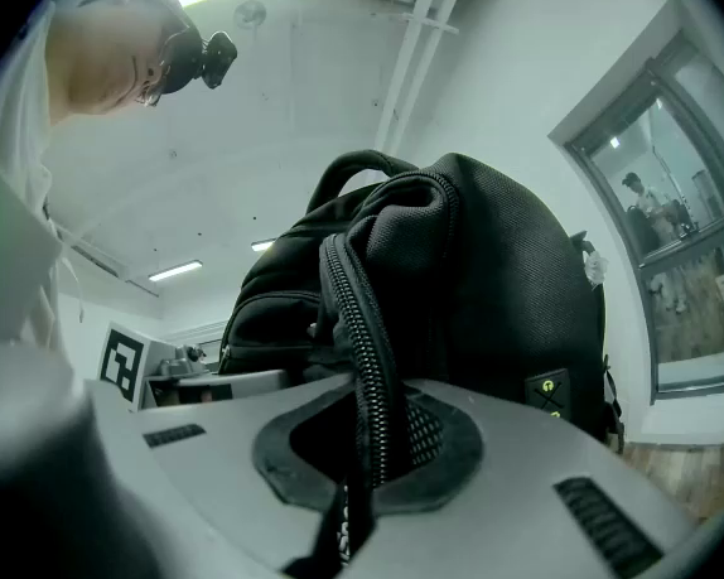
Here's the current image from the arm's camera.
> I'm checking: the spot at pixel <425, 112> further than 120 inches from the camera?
No.
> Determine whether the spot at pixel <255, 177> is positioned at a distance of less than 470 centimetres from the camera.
Yes.
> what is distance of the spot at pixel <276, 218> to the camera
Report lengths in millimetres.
Close to 3092 millimetres.
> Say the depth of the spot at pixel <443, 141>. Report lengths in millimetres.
Somewhere near 1332 millimetres.
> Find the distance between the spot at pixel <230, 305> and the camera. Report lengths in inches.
Roughly 152.0 inches from the viewpoint.
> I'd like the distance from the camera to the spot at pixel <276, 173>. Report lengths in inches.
It's about 88.1 inches away.
